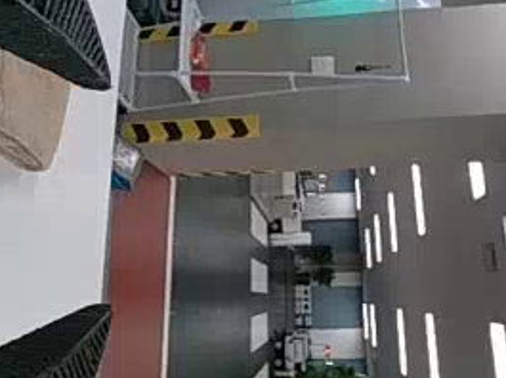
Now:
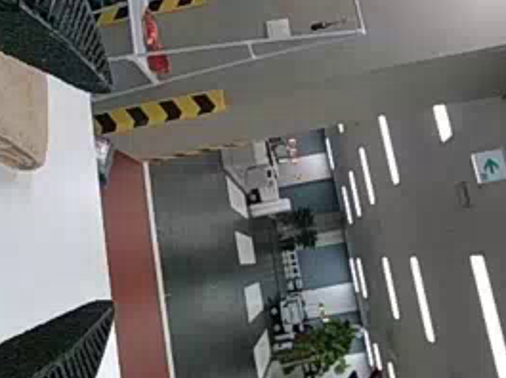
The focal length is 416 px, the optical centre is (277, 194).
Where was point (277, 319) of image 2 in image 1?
[280, 354]
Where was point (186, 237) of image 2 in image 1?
[201, 257]
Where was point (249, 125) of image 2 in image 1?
[280, 155]
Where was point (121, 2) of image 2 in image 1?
[175, 22]
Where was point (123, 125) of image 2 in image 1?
[156, 137]
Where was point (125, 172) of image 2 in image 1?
[151, 184]
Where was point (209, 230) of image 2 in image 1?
[225, 252]
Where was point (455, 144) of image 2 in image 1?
[487, 203]
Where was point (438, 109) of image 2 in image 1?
[473, 166]
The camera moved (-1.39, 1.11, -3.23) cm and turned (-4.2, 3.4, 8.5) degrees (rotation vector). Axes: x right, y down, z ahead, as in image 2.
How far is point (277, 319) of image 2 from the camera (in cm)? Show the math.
Match in image 1: (280, 354)
Lens distortion: small
With the camera's turn undone = (280, 354) rotated by (4.2, -3.4, -8.5) degrees = (276, 320)
Disparity in x = 276 - 277 = -1 px, too small to triangulate
Depth by eye ≈ 931.6 cm
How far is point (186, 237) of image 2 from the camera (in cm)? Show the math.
Match in image 1: (201, 257)
Lens distortion: small
With the camera's turn undone = (201, 257) rotated by (4.2, -3.4, -8.5) degrees = (184, 239)
Disparity in x = 184 - 186 = -2 px, too small to triangulate
Depth by eye ≈ 413.8 cm
